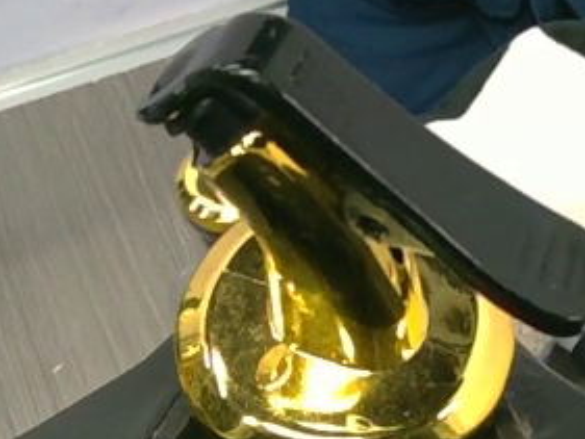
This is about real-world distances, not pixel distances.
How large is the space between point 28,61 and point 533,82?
443 mm

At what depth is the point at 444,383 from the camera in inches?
3.41

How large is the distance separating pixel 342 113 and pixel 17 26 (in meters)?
0.711

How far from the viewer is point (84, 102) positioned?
2.189 ft

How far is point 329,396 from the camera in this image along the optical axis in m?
0.087

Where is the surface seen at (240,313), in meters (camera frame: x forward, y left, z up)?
(0.095, 0.005, -0.010)

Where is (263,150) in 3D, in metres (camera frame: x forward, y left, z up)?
(0.072, 0.002, 0.006)

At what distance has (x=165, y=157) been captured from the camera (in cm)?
63.5

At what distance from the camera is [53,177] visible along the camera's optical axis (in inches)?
24.68

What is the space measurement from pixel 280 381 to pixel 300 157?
0.091ft

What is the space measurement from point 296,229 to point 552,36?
442 millimetres

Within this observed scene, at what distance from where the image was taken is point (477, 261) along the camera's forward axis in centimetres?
6.8

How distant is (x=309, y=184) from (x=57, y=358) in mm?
498

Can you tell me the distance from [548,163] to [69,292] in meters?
0.302

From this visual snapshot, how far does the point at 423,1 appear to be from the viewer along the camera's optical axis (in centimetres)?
68.1

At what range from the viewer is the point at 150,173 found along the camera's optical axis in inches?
24.62

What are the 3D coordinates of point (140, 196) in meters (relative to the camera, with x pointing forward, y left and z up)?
(0.614, 0.100, 0.016)

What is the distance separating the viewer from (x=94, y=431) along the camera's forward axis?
8.9cm
